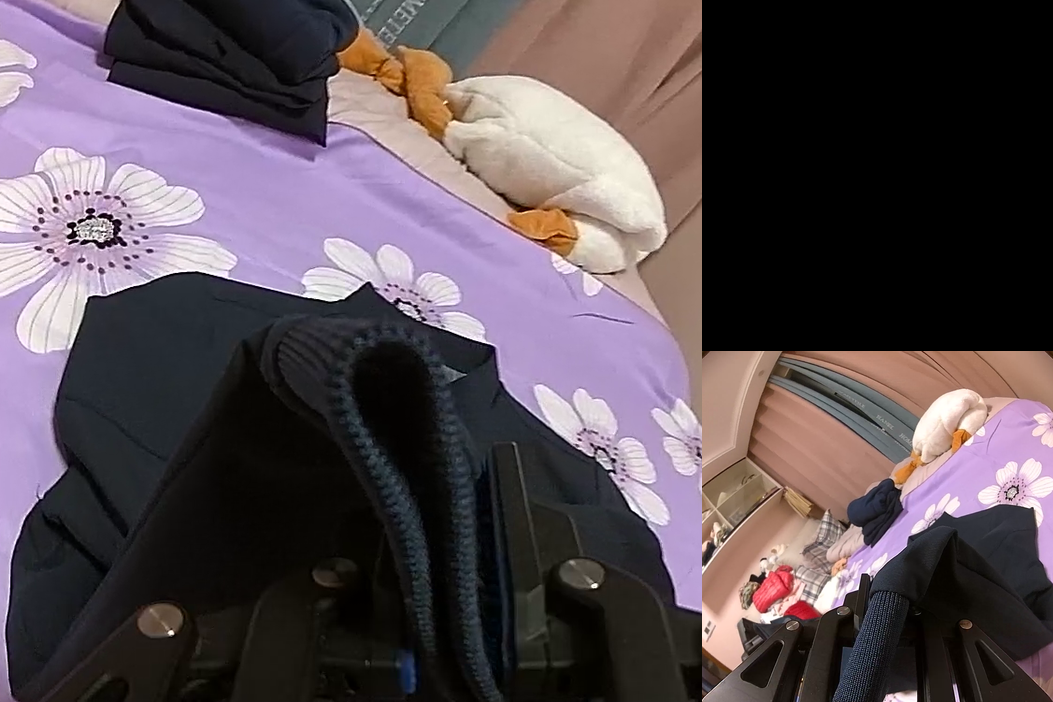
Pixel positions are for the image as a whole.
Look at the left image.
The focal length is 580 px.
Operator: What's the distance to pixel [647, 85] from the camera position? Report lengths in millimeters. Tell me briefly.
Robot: Pixel [647, 85] sits 1311 millimetres from the camera.
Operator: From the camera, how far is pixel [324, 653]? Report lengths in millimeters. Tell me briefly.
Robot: From the viewpoint of this photo, pixel [324, 653] is 72 millimetres away.
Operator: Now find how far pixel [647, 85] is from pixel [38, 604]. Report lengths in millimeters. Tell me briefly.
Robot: The Euclidean distance from pixel [38, 604] to pixel [647, 85] measures 1678 millimetres.
